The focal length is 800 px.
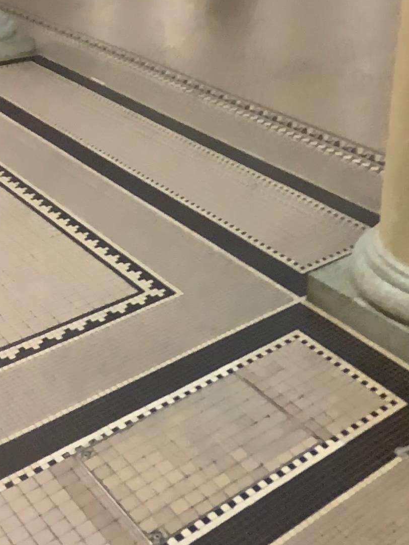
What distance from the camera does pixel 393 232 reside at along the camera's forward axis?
8.12ft

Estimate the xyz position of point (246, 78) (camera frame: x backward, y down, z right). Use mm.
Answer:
(-4894, -1208, 261)

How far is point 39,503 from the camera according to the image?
203cm

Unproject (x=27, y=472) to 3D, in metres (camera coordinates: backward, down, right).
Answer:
(-2.13, 0.52, -0.46)

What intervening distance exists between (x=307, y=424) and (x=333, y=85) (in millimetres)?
2967

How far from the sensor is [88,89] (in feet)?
16.1

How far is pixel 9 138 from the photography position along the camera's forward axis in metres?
4.24

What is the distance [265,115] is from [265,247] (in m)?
1.52

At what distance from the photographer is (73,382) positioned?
2454mm

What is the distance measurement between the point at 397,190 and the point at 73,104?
274 centimetres

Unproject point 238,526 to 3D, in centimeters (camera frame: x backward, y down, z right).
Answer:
(-194, 61, 8)

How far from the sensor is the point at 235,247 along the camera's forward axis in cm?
314

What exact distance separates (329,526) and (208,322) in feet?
3.06

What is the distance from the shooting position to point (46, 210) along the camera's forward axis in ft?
11.4

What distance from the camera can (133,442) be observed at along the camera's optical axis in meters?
2.22

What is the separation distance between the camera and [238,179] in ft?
12.2

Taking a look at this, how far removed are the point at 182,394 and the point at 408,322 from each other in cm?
73
